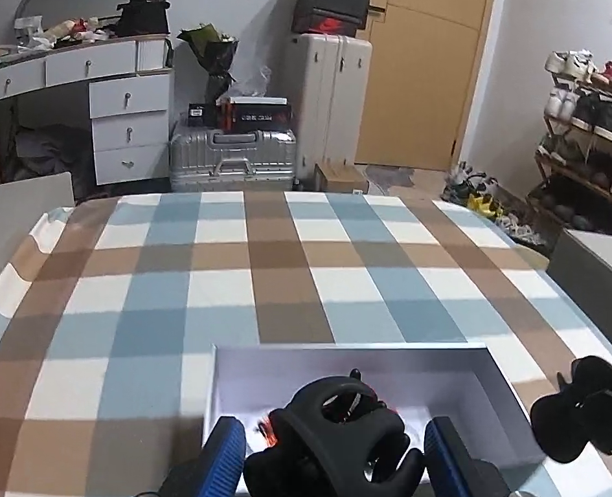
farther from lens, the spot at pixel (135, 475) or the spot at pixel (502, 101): The spot at pixel (502, 101).
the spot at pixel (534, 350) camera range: 35 cm.
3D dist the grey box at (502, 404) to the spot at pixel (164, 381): 24 cm.
